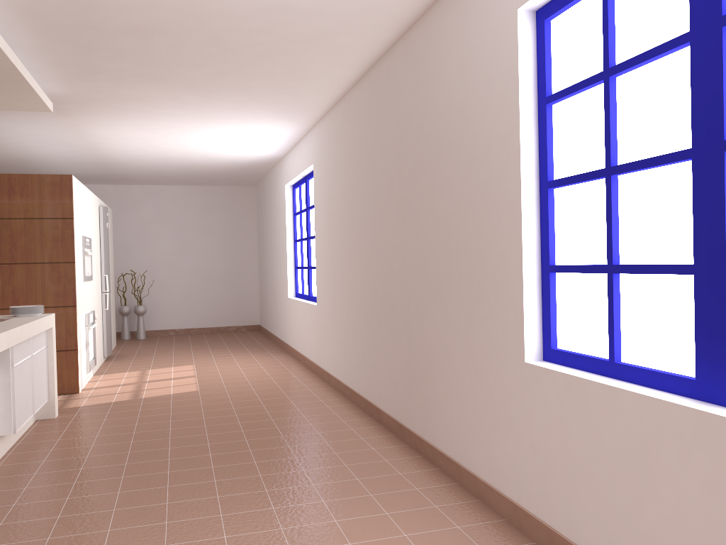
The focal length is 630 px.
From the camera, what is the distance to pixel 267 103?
5339 millimetres

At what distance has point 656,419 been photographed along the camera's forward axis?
1866 mm

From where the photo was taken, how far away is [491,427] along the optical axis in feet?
9.39

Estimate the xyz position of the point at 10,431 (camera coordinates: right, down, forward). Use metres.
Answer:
(-2.13, 0.96, 3.79)

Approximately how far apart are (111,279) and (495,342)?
7.38 m

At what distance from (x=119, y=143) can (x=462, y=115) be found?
4993 mm

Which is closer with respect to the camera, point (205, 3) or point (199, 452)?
point (205, 3)

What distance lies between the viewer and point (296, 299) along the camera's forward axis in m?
7.51

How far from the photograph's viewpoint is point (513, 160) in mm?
2609

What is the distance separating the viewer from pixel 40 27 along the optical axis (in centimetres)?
353

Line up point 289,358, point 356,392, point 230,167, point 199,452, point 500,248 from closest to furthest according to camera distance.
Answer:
point 500,248, point 199,452, point 356,392, point 289,358, point 230,167

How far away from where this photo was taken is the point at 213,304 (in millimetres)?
10687

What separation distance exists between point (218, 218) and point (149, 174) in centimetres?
174

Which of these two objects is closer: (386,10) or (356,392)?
(386,10)

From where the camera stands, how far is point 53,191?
18.7 feet

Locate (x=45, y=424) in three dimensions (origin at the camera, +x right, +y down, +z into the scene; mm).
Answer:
(-2349, 1118, 4645)

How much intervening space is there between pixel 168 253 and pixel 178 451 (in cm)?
708

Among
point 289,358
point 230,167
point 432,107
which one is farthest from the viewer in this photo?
point 230,167

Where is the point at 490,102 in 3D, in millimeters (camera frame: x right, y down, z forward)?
(564, -753, 2787)

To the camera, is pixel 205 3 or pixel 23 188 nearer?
pixel 205 3

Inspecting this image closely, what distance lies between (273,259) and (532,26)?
6.96 m

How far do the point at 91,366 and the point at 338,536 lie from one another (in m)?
4.70

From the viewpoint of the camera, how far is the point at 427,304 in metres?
3.56
